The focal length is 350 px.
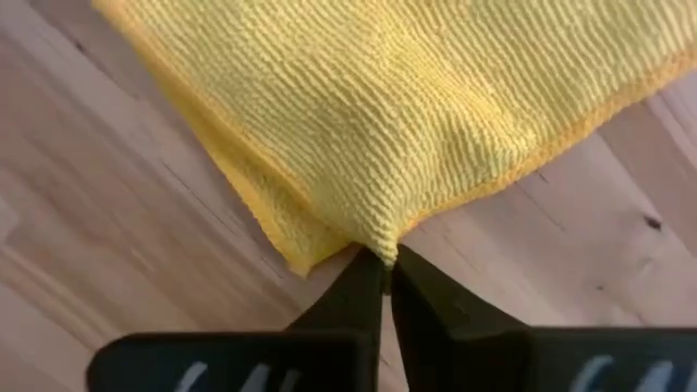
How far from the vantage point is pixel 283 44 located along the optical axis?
0.292ft

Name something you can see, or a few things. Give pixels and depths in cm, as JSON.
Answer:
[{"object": "yellow towel", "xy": [381, 121], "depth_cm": 9.0}, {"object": "bench", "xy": [99, 273], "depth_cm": 10.3}]

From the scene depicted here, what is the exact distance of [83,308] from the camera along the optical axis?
105 mm

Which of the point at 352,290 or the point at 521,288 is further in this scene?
the point at 521,288

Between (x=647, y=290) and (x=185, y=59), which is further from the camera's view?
(x=647, y=290)

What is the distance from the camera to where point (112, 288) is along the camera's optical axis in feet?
0.340

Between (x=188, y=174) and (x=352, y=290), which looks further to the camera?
(x=188, y=174)

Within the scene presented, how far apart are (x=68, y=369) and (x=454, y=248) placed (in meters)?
0.125

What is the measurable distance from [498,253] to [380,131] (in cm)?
5.2

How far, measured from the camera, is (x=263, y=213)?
0.100 metres

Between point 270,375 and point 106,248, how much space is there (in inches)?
3.59

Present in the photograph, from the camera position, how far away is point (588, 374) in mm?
36

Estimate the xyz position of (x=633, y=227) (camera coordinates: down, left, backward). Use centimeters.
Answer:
(0.9, -8.4, -10.6)

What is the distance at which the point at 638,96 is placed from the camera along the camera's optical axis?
95 millimetres

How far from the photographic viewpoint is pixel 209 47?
0.089 m

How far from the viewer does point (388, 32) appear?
0.300 feet

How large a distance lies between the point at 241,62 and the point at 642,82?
0.347 feet

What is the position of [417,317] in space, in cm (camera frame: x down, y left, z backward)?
(2.5, -1.3, -7.3)
